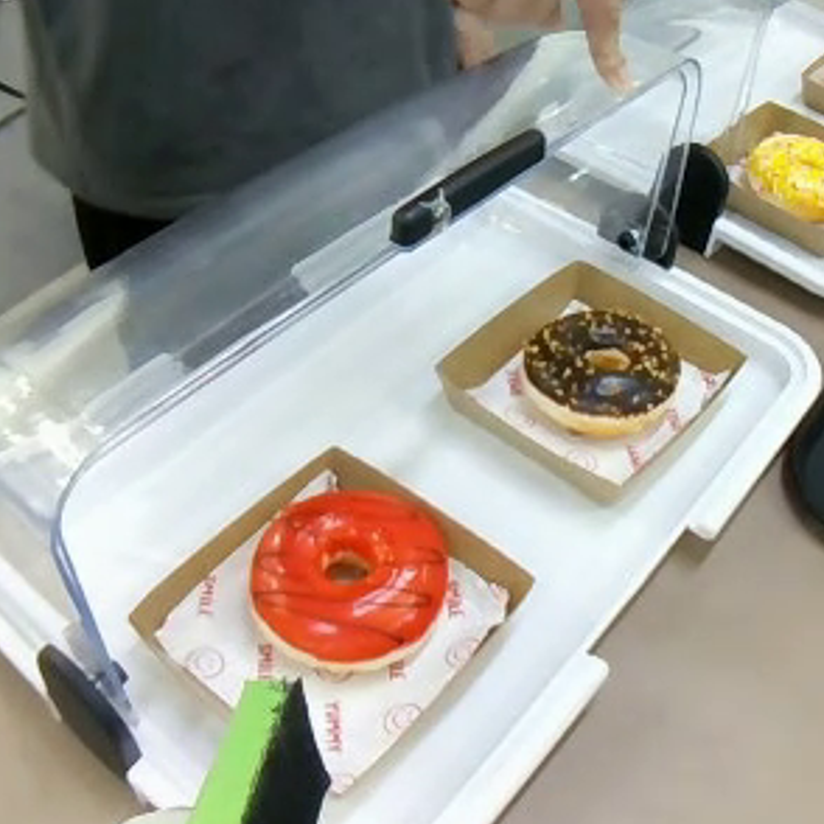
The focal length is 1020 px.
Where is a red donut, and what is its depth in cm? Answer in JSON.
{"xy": [348, 564], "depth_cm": 46.5}
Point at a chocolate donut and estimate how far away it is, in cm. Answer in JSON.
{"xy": [603, 368], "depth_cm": 58.5}
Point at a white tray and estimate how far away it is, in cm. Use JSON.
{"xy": [348, 379], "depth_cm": 59.3}
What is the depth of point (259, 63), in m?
0.620
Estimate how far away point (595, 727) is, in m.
0.459
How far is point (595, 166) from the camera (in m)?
0.696
